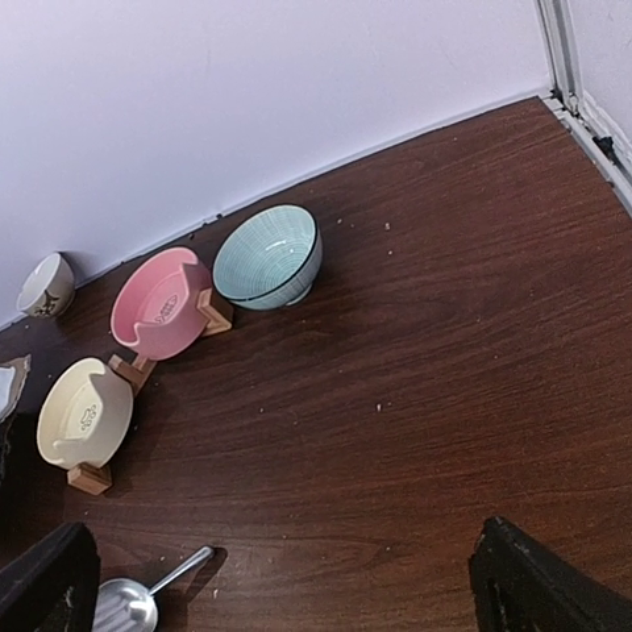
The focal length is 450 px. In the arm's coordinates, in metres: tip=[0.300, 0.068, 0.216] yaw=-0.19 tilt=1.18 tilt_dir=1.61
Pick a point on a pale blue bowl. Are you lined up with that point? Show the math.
Pale blue bowl: pixel (266, 263)
Going straight down, the gripper lands at: (447, 586)
Offset right in the image ~ -0.110 m
Offset up in the image ~ 0.307 m
Image right, in the arm's axes = (cos(yaw), sin(yaw)) = (cos(-0.19), sin(-0.19)) = (0.982, -0.189)
Image up, in the arm's axes = (-sin(yaw), cos(yaw)) = (0.189, 0.982)
Move = offset right * image right + offset up * image up = -0.110 * (0.982, -0.189) + 0.307 * (0.189, 0.982) = (-0.050, 0.322) m
Target = tip + move = (0.300, 0.068) + (-0.050, 0.322) = (0.250, 0.390) m
Distance to move = sqrt((-0.050)**2 + 0.322**2) = 0.326 m
Lined up (within 0.02 m)? 0.326 >= 0.02, so no
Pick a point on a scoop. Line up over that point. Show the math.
Scoop: pixel (127, 608)
Going straight down, the gripper lands at: (447, 586)
Offset right in the image ~ -0.255 m
Offset up in the image ~ -0.009 m
Image right, in the arm's axes = (cos(yaw), sin(yaw)) = (cos(-0.19), sin(-0.19)) = (0.982, -0.189)
Image up, in the arm's axes = (-sin(yaw), cos(yaw)) = (0.189, 0.982)
Move = offset right * image right + offset up * image up = -0.255 * (0.982, -0.189) + (-0.009) * (0.189, 0.982) = (-0.252, 0.039) m
Target = tip + move = (0.300, 0.068) + (-0.252, 0.039) = (0.048, 0.107) m
Distance to move = sqrt((-0.252)**2 + 0.039**2) = 0.255 m
Already lined up (within 0.02 m)? 0.255 >= 0.02, so no
